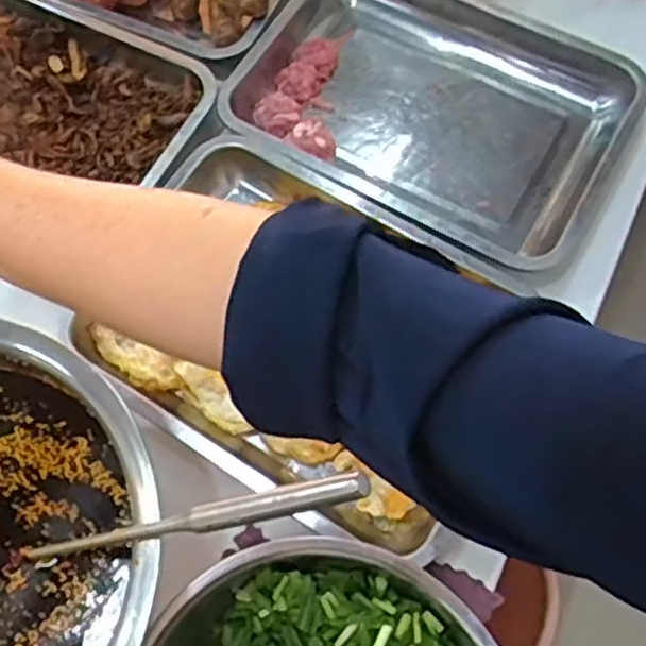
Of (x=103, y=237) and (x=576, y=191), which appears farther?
(x=576, y=191)

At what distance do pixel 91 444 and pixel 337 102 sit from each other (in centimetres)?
43.5

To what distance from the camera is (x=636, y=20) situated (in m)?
0.814

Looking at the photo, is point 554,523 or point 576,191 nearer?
point 554,523

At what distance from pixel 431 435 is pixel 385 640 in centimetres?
29.8

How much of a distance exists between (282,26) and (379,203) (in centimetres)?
23.1

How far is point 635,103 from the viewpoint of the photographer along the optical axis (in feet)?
2.485

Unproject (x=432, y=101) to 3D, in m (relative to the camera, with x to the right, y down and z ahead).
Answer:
(0.112, -0.226, 0.790)

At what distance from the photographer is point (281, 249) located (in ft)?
0.992

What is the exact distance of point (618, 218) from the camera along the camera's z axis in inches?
28.27

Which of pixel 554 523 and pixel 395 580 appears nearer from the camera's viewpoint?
pixel 554 523

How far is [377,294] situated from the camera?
0.972ft

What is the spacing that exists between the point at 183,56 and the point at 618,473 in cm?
64.1

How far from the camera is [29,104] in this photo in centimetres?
73.5

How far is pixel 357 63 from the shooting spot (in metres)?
0.804

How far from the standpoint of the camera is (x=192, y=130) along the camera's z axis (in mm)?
711

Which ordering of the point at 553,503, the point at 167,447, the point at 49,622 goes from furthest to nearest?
the point at 167,447
the point at 49,622
the point at 553,503

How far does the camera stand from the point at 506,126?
79.9 centimetres

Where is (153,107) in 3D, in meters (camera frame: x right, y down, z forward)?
(-0.170, -0.215, 0.756)

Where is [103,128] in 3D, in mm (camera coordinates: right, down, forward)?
(-221, -197, 760)

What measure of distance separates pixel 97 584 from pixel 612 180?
55.6cm

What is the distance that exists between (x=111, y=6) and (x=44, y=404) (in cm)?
45.6

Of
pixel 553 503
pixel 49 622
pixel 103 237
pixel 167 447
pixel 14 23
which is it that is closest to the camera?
pixel 553 503
